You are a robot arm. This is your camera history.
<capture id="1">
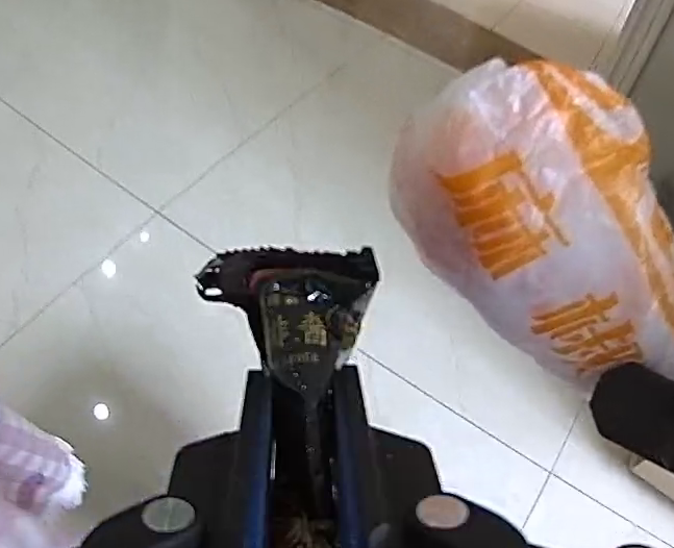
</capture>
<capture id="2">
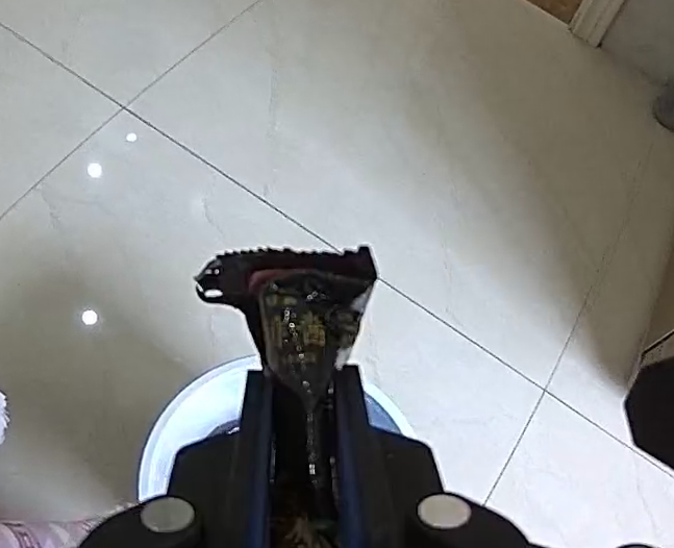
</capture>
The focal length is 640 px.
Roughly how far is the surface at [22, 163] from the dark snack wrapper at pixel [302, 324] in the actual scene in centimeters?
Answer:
91.7 centimeters.
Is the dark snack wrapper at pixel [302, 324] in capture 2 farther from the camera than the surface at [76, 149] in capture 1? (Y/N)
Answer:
N.
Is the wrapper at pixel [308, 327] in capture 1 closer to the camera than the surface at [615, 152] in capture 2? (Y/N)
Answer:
Y.
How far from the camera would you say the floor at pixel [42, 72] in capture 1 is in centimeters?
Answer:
124.4 centimeters.
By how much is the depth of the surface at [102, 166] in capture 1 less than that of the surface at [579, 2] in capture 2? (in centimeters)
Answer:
22.4 centimeters.
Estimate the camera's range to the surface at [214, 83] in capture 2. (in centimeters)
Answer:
101.6 centimeters.
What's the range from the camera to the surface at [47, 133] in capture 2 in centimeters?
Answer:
91.4 centimeters.
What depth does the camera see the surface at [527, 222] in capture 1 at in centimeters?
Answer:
13.9 centimeters.
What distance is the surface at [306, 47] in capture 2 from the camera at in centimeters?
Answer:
109.3 centimeters.
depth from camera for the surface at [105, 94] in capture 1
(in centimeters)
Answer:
122.9 centimeters.
